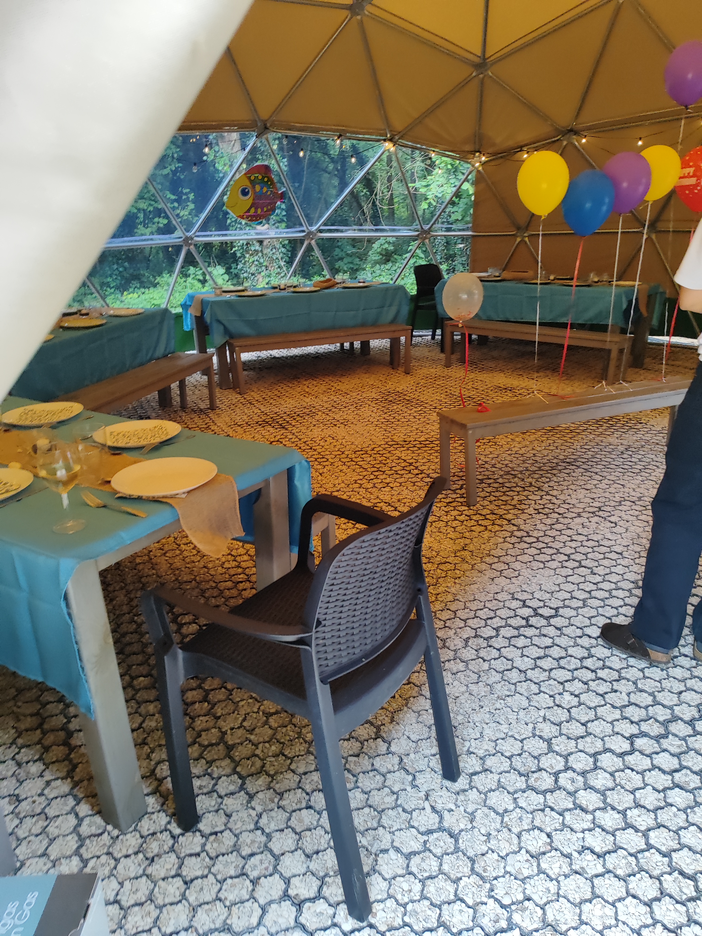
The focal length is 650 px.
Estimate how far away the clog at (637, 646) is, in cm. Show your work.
Edges: (602, 626), (669, 662)
Physical span ≈ 26.7 cm
Apparent span = √((669 − 602)² + (662 − 626)²) = 76 px
Depth = focal length × physical span ÷ apparent span = 650 × 26.7 ÷ 76 = 228.4 cm
